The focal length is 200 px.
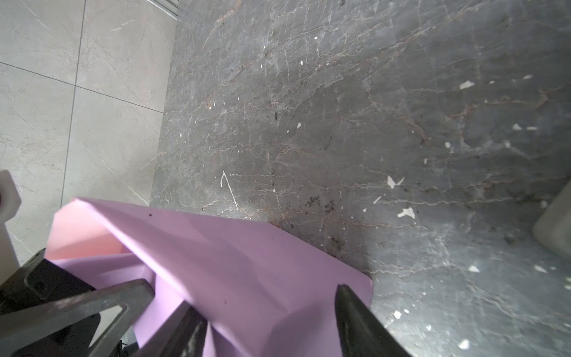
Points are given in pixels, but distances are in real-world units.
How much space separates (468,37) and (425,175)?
0.297 ft

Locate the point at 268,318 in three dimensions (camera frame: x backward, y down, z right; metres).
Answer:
(-0.078, 0.051, -0.002)

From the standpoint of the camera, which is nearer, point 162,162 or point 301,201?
point 301,201

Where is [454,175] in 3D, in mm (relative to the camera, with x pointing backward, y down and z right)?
(-136, -2, 123)

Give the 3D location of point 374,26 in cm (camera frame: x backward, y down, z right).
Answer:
(-17.9, -12.8, 9.1)

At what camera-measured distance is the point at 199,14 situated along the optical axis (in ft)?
1.438

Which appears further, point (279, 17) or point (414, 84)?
point (279, 17)

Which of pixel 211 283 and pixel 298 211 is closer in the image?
pixel 211 283

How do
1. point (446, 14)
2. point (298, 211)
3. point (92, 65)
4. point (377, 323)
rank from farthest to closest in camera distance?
point (92, 65), point (298, 211), point (446, 14), point (377, 323)

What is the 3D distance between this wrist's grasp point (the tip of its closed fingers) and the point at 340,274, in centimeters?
7.7

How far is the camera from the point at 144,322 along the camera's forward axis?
5.50 inches

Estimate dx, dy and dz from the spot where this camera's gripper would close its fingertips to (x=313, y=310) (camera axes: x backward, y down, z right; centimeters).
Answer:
(-0.3, 0.9, 2.1)

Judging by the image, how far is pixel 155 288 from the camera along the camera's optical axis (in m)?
0.136

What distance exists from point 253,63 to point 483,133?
0.267 meters

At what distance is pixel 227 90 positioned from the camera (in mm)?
335

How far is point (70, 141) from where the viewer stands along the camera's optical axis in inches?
19.49

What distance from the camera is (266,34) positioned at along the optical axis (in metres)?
0.279

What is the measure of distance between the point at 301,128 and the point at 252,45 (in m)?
0.164

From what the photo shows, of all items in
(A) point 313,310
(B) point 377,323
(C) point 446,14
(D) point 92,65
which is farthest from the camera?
(D) point 92,65

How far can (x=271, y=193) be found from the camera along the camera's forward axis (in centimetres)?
25.1

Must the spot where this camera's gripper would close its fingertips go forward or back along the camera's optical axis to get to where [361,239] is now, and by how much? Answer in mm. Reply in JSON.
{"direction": "forward", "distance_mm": 79}

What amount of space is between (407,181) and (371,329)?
12.2cm

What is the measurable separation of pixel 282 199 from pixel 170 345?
7.19 inches

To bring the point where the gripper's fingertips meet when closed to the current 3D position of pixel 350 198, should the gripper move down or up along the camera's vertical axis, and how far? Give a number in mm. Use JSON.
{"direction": "up", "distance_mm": 34}

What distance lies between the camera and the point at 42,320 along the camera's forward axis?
0.112 meters

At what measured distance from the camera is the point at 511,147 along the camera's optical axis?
120 millimetres

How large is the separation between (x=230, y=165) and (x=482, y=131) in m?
0.275
